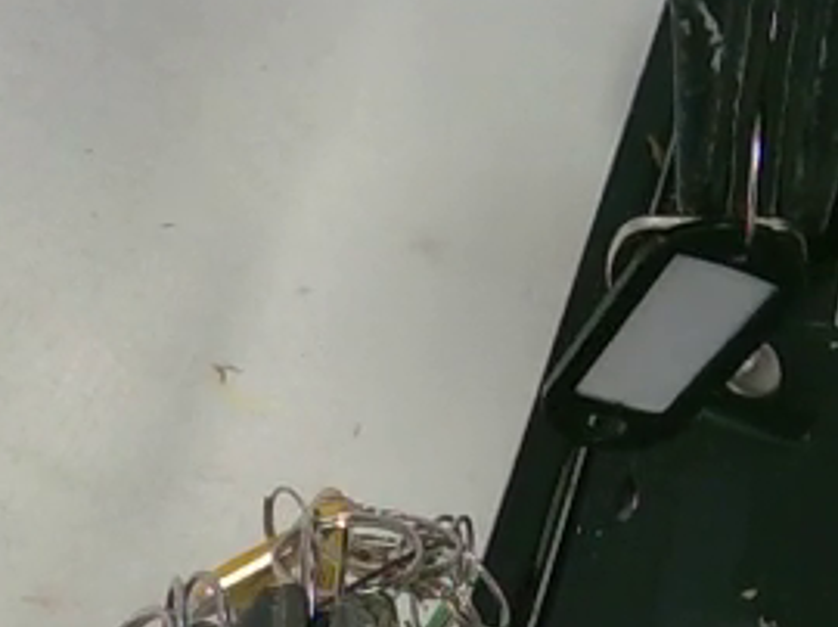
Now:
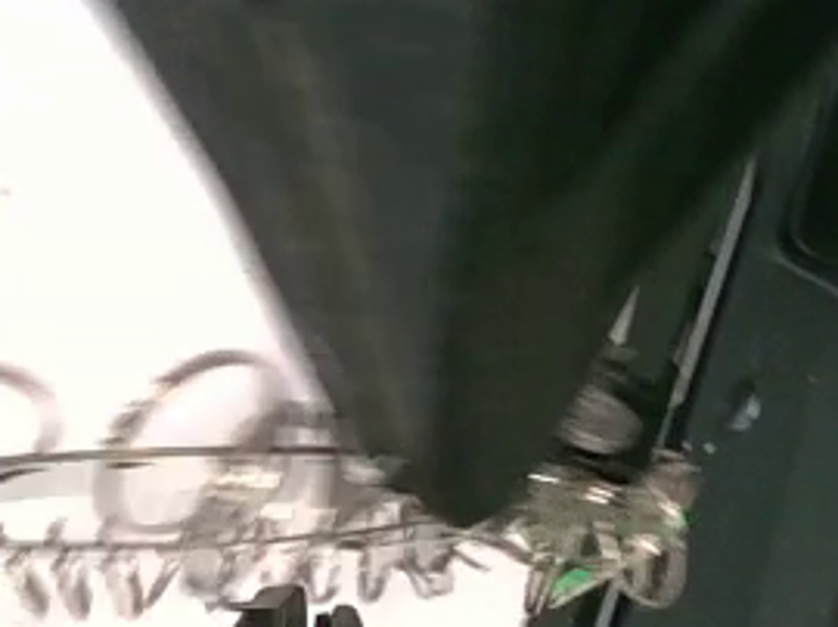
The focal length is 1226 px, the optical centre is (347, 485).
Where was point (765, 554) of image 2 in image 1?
[652, 622]
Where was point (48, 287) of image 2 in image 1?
[19, 371]
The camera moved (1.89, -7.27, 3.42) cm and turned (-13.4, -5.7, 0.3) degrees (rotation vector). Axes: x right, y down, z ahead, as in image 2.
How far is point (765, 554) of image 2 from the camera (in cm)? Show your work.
In image 1: (652, 622)
Lens distortion: small
With the camera's turn undone = (652, 622) rotated by (13.4, 5.7, -0.3) degrees = (786, 332)
Disparity in y = 332 - 554 = -222 px
Pixels from centre = 332 - 485 = -153 px
Depth = (focal length * move down - pixels from centre * move ahead) / disparity = (1226 * (-7.27) - (-153) * 3.42) / (-222) = (-8913.02 - (-523.26)) / (-222) = -8389.76 / (-222) = 37.8 cm
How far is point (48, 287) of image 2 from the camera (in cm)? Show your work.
In image 1: (19, 371)
Lens distortion: small
With the camera's turn undone = (19, 371) rotated by (13.4, 5.7, -0.3) degrees = (133, 77)
Disparity in y = 77 - 287 = -210 px
Pixels from centre = 77 - 485 = -408 px
Depth = (focal length * move down - pixels from centre * move ahead) / disparity = (1226 * (-7.27) - (-408) * 3.42) / (-210) = (-8913.02 - (-1395.36)) / (-210) = -7517.66 / (-210) = 35.8 cm
